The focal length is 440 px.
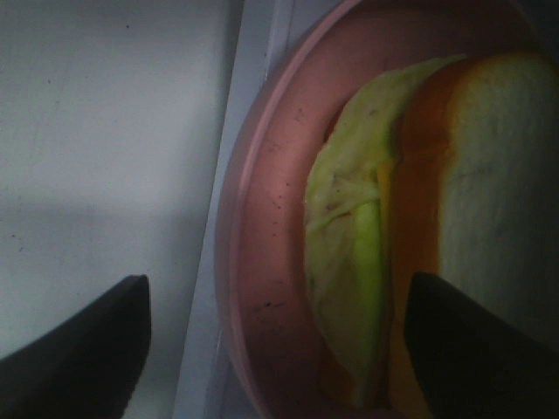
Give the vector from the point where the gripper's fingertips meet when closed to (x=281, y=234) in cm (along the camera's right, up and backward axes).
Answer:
(0.1, 1.4, -5.5)

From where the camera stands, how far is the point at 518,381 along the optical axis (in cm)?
7.2

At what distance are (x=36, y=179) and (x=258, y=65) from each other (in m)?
0.099

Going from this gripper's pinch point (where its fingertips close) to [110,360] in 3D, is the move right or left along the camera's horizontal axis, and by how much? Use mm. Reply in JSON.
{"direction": "left", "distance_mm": 36}

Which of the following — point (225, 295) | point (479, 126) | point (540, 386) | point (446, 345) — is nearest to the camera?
point (540, 386)

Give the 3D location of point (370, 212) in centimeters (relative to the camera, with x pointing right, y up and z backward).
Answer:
(3.7, -0.8, -17.4)

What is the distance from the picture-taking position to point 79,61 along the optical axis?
0.573 ft

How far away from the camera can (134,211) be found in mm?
195

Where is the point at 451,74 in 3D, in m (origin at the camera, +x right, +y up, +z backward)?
(0.069, 0.048, -0.178)

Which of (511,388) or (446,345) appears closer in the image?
(511,388)

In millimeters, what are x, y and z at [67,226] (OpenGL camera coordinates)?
(-87, -14, -180)

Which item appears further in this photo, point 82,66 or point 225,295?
point 82,66

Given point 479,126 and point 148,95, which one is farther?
point 148,95

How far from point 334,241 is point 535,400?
109 millimetres

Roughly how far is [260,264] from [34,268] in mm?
91

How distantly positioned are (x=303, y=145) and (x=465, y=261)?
78 millimetres

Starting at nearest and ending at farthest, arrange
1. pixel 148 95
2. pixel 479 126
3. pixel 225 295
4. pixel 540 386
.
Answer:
1. pixel 540 386
2. pixel 225 295
3. pixel 479 126
4. pixel 148 95

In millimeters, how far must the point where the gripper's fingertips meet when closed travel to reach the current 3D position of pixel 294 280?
59

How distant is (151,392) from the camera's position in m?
0.211

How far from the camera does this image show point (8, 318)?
0.173 m

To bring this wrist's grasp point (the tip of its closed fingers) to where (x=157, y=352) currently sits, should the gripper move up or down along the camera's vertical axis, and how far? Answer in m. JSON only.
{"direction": "down", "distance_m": 0.045}

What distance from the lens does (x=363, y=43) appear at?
0.628ft

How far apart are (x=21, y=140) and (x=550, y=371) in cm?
17.8

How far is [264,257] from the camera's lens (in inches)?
6.70

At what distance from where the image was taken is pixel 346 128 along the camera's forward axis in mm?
184

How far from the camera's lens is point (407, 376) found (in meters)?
0.162

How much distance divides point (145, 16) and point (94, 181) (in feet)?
0.239
